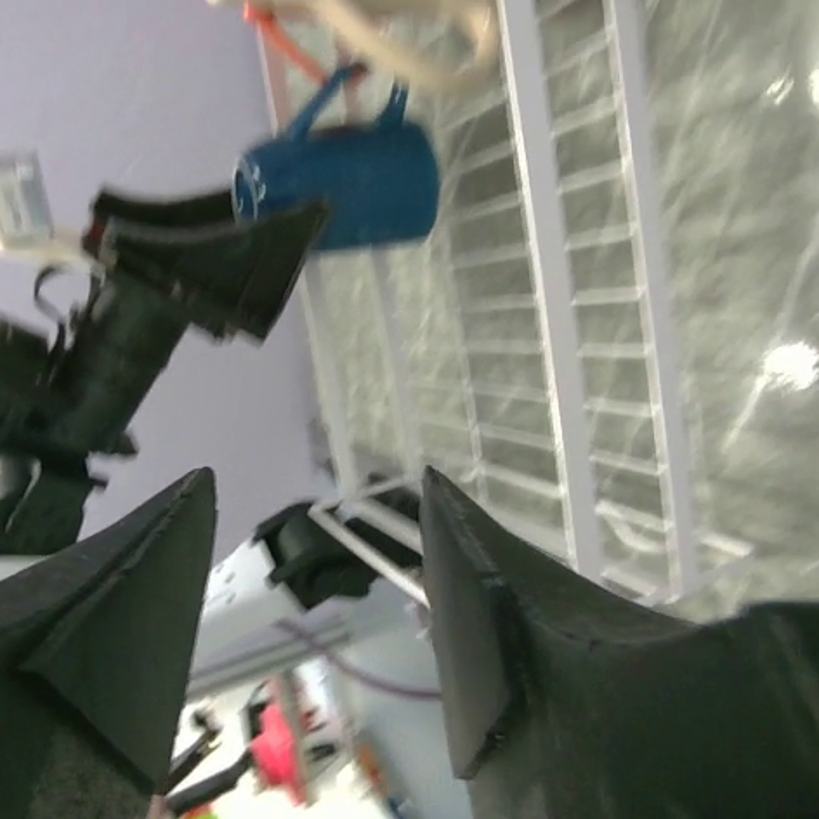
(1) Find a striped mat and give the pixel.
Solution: I can't answer that: there isn't a striped mat in the photo.
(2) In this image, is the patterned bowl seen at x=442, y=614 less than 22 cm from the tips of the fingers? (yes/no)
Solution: I can't tell, because I don't see any patterned bowl.
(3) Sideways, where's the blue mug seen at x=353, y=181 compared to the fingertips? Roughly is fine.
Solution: 1 cm to the right
